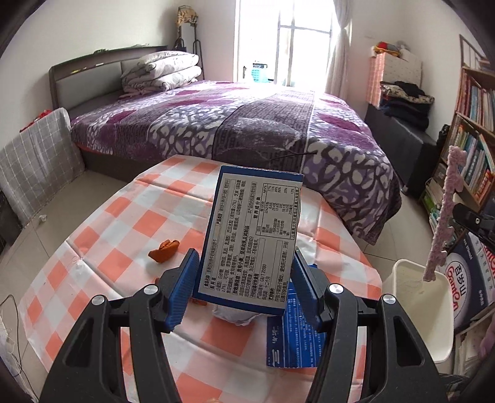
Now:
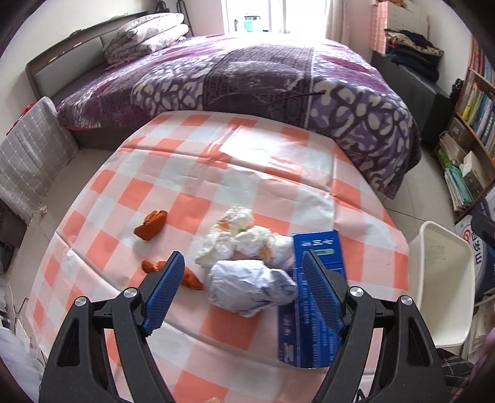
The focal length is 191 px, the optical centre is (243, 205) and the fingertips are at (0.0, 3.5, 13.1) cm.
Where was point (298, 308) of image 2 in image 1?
[284, 319]
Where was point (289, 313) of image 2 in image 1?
[277, 325]
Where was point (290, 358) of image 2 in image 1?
[277, 362]
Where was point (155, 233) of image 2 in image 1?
[167, 257]
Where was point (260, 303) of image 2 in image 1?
[254, 313]
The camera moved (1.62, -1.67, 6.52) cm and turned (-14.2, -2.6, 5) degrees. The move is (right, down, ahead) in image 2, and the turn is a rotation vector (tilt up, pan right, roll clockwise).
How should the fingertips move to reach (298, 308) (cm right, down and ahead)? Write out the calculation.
In image 1: (284, 319)
Lens distortion: too large to triangulate
Estimated depth ≈ 15.6 cm
Right of the camera ≈ 5.1 cm
Down from the camera ≈ 9.7 cm
From the fingertips = (right, down, depth) - fingertips = (5.1, 9.7, 15.6) - (0.0, 3.5, 13.1) = (5.1, 6.2, 2.5) cm
Is that point where the fingertips would close? no
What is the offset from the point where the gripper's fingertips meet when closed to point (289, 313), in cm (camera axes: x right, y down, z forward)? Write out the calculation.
In image 1: (277, 325)
Lens distortion: too large to triangulate
Estimated depth ≈ 16.6 cm
Right of the camera ≈ 4.6 cm
Down from the camera ≈ 10.9 cm
From the fingertips = (right, down, depth) - fingertips = (4.6, 10.9, 16.6) - (0.0, 3.5, 13.1) = (4.6, 7.4, 3.5) cm
Is that point where the fingertips would close? no
